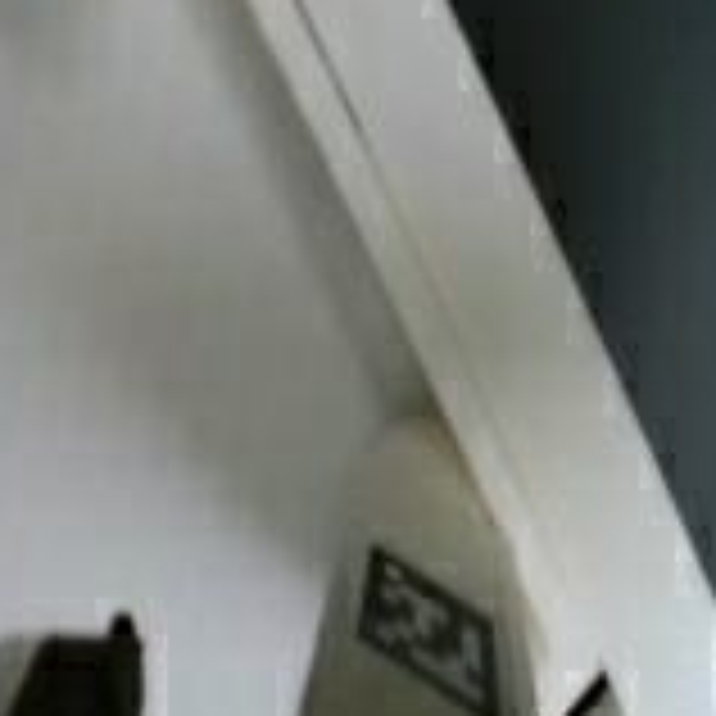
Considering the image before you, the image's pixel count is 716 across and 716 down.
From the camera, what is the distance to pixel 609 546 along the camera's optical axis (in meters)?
0.13

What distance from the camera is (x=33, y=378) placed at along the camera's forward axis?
0.538 feet

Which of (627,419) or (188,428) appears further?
(188,428)

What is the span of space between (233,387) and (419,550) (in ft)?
0.20

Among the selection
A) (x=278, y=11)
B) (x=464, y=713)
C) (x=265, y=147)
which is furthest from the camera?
(x=265, y=147)

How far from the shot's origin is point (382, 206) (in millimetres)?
127

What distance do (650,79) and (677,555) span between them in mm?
56

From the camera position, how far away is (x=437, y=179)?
12.6 cm

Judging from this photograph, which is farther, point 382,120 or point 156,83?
point 156,83

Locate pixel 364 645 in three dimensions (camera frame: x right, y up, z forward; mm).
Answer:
(1, -20, 91)

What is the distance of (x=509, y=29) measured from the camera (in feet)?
0.49

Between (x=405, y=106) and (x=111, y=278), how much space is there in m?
0.07

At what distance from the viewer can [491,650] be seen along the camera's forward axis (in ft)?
0.34

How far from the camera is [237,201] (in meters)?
0.15

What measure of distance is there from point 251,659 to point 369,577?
0.233 feet

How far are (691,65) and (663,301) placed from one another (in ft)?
0.09

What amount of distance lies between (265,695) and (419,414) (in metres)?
0.05

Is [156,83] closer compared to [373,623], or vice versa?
[373,623]

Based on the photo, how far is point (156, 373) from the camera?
16.1 centimetres

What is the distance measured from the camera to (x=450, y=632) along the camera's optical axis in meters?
0.10

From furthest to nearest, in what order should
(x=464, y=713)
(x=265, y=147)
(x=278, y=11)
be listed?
(x=265, y=147) > (x=278, y=11) > (x=464, y=713)

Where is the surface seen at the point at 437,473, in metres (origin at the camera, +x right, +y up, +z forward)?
(0.015, -0.012, 0.137)

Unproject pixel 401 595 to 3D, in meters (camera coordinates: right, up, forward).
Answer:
(0.006, -0.019, 0.102)
